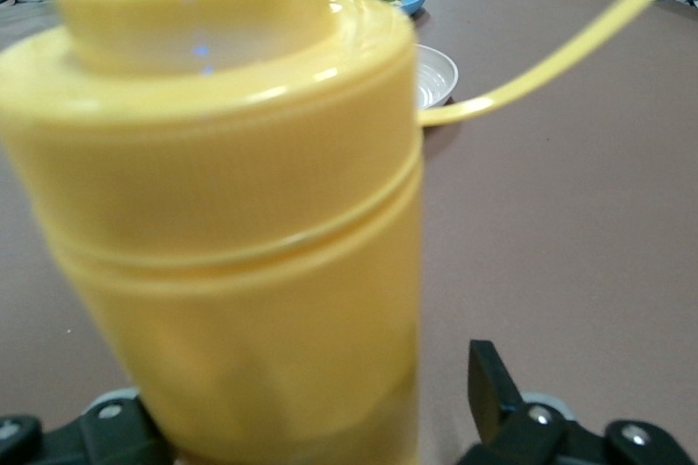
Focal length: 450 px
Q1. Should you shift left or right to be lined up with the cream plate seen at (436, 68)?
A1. right

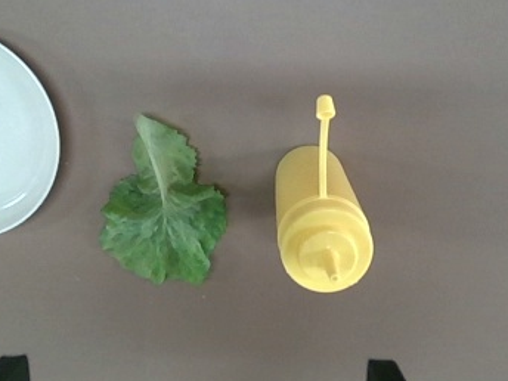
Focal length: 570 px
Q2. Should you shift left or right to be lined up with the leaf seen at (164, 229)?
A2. left

